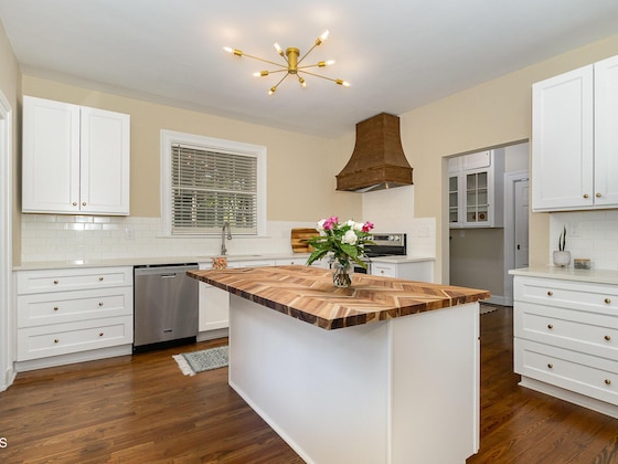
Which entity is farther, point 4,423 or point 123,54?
point 123,54

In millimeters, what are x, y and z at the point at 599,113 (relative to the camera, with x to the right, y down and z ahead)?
(2040, -832, 2304)

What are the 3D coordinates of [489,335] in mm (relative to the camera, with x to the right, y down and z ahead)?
(2062, 1177, 3806)

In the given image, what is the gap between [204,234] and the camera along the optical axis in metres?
4.36

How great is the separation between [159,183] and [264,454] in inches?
126

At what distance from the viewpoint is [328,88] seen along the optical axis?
11.8 feet

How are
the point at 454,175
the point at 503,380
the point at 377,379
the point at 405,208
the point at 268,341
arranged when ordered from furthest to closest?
the point at 454,175, the point at 405,208, the point at 503,380, the point at 268,341, the point at 377,379

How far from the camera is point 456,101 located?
147 inches

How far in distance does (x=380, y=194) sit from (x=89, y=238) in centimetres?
359

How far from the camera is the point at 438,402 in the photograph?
153 cm

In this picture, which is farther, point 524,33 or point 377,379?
point 524,33

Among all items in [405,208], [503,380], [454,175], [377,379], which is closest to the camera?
[377,379]

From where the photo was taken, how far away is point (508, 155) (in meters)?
5.24

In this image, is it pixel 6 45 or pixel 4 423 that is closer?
pixel 4 423

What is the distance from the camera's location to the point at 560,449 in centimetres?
183

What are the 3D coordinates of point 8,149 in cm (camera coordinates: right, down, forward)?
(-231, -63, 274)

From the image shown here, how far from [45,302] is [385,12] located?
3560mm

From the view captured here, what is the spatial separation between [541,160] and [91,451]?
3.59 metres

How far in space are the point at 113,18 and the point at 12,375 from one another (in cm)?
288

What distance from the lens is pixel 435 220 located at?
159 inches

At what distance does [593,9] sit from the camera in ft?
7.39

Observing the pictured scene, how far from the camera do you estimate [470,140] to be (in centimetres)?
361

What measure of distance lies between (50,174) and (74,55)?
3.47ft
